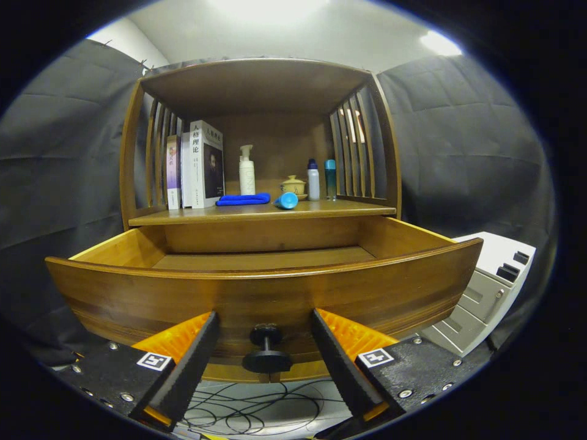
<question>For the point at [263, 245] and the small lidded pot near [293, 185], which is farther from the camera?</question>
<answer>the small lidded pot near [293, 185]</answer>
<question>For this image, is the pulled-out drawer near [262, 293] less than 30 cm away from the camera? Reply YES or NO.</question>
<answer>YES</answer>
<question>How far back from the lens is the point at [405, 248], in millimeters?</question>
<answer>about 308 mm</answer>
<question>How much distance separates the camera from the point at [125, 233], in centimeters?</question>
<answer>about 26.0 cm</answer>
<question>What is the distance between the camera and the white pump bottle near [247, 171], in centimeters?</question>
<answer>about 54.6 cm</answer>
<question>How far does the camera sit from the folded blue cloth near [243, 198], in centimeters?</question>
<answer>about 51.2 cm</answer>
